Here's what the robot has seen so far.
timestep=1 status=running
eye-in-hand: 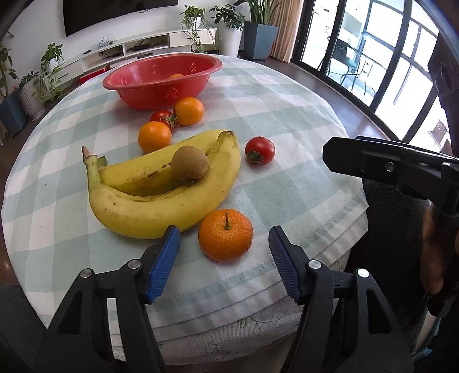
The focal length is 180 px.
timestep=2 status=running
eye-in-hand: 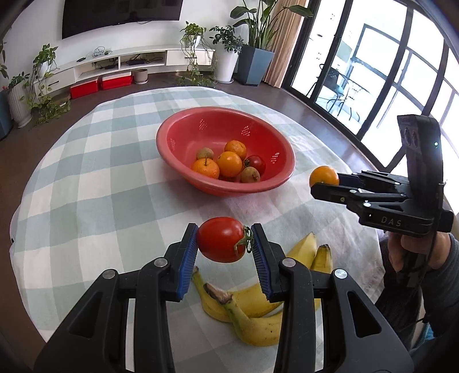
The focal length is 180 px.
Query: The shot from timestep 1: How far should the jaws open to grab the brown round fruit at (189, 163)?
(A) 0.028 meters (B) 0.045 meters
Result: A
